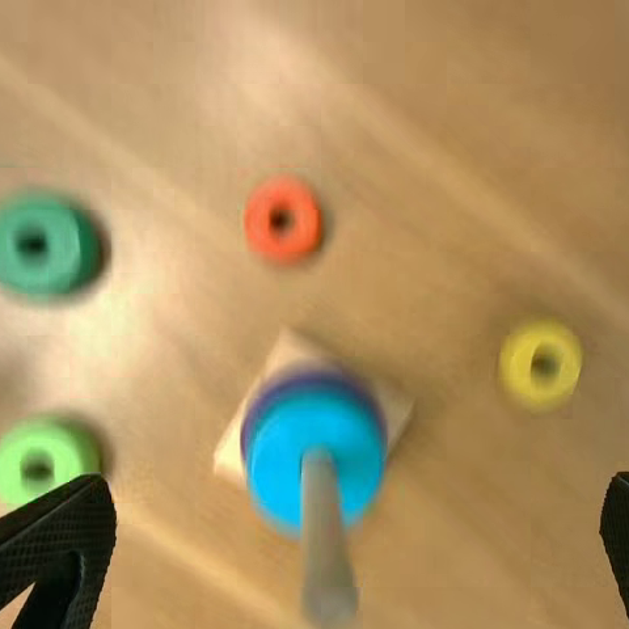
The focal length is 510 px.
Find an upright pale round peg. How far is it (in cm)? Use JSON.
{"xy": [326, 557], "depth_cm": 13.2}
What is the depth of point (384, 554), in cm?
30.7
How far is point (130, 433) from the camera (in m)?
0.29
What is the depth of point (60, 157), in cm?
28.5
